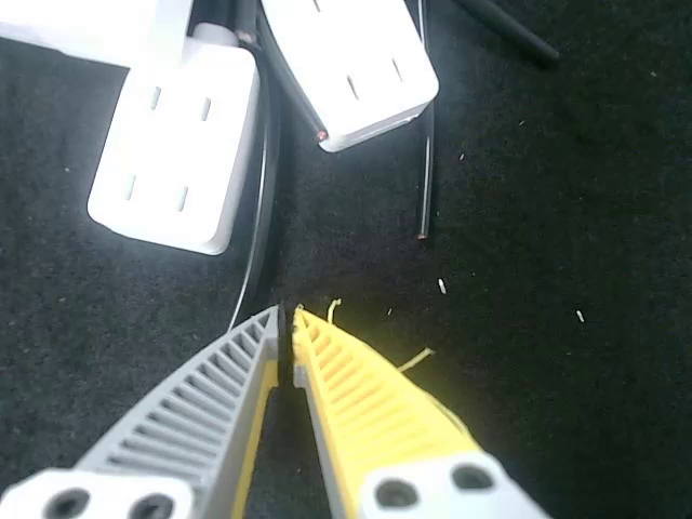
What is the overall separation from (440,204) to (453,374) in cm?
5.4

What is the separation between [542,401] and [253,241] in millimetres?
103

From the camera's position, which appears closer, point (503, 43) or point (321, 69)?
point (321, 69)

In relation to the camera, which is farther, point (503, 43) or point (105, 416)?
point (503, 43)

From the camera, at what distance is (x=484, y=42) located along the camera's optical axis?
0.167 m

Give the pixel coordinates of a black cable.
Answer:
(257, 216)

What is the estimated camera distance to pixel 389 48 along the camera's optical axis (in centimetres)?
14.8

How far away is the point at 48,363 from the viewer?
0.483 ft

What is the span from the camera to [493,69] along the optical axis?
16.7cm

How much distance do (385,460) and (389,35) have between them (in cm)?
12.0

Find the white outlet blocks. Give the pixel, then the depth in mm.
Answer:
(178,146), 135 mm

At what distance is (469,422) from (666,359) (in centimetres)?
6.7

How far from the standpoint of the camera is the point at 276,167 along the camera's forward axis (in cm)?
15.2

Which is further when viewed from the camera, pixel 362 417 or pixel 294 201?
pixel 294 201

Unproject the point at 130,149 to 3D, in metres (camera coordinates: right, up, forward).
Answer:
(-0.055, 0.028, 0.135)

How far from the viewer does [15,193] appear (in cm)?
15.1

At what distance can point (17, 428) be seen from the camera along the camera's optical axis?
14.5 centimetres

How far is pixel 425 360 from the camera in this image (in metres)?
0.156

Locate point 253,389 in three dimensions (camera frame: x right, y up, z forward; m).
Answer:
(-0.017, -0.029, 0.105)
